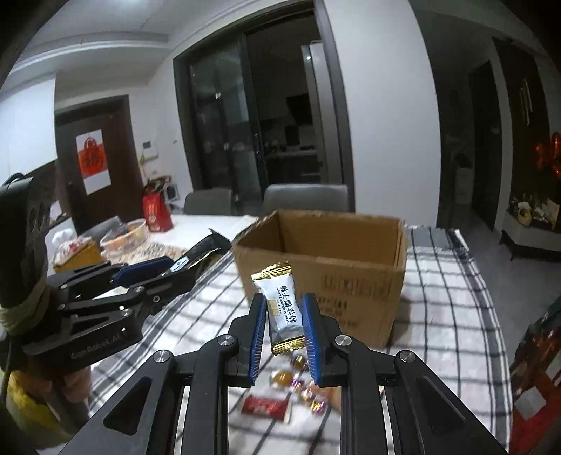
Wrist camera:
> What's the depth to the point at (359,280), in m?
0.228m
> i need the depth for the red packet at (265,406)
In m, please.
0.206m
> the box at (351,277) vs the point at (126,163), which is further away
The point at (126,163)
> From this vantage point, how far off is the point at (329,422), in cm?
18.8cm
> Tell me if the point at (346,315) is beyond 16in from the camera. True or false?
False
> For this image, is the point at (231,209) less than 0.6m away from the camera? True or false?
False
